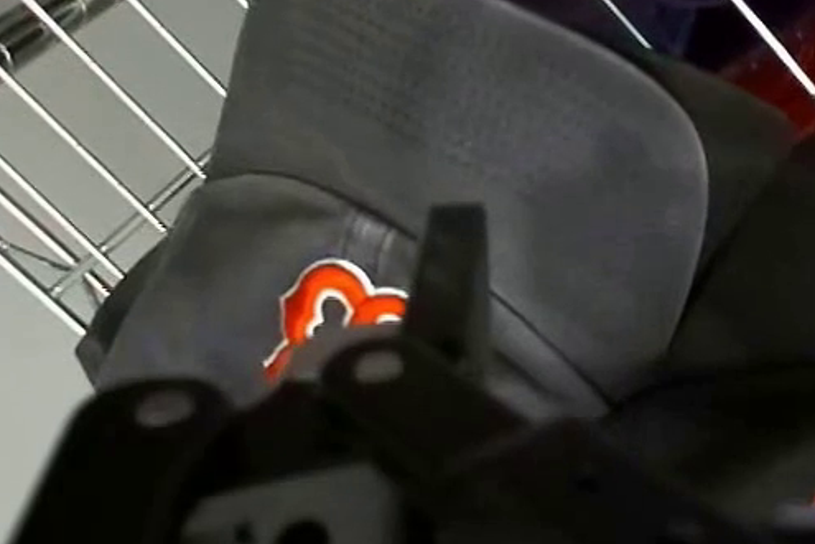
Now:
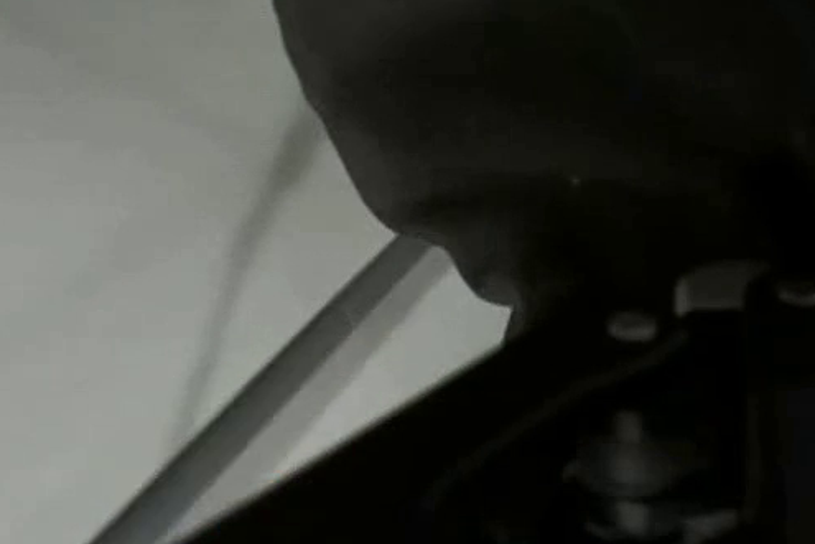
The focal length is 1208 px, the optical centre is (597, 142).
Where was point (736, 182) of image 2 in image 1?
moved
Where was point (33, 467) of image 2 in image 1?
out of view
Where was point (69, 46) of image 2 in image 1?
out of view
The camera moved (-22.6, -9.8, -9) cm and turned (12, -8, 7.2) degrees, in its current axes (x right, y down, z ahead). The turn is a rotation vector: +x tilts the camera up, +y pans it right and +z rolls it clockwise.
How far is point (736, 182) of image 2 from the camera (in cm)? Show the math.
Match in image 1: it moved, so can't triangulate
Depth by eye ≈ 14.9 cm
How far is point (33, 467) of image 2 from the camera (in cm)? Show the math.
Match in image 1: out of view, so can't triangulate
Depth by eye ≈ 80.6 cm
